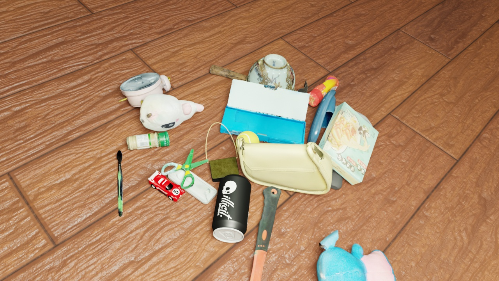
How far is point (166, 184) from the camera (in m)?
0.88
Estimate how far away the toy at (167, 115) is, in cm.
99.0
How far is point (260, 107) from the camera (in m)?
1.03
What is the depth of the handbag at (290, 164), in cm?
90.2
